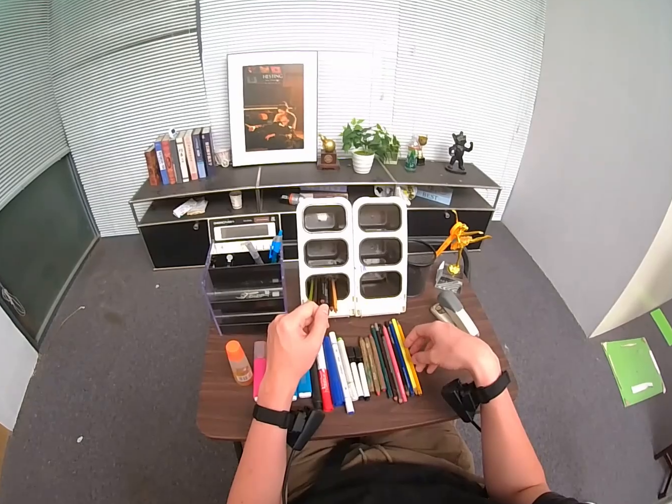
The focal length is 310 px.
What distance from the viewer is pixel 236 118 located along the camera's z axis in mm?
1634

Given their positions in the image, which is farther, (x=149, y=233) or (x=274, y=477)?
(x=149, y=233)

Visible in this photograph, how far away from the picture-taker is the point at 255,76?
1536 millimetres

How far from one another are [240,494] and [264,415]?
13.2cm

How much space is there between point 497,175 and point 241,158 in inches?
80.19

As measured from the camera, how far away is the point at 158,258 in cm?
167.5

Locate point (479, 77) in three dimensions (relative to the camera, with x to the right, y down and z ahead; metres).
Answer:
(1.109, -1.336, 1.875)

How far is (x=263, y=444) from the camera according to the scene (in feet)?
1.174

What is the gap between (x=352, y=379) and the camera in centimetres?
49.3

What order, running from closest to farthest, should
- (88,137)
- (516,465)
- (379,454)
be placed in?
(516,465) < (379,454) < (88,137)

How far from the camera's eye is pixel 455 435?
0.517m

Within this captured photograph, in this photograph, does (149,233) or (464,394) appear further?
(149,233)

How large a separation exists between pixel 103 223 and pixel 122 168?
52.8 cm

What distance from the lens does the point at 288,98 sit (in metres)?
1.639

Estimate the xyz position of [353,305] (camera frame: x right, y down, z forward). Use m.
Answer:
(0.035, 0.105, 0.602)

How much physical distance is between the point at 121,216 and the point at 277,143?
1294mm

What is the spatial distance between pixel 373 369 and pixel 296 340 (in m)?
0.180

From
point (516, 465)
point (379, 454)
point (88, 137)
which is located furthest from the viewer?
point (88, 137)

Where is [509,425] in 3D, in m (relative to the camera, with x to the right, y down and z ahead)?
(0.256, 0.244, 0.339)

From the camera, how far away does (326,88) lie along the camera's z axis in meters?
1.675

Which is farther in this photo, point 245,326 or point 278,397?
point 245,326

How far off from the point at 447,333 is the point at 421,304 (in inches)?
8.50

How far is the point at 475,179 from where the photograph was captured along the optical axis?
6.435 ft
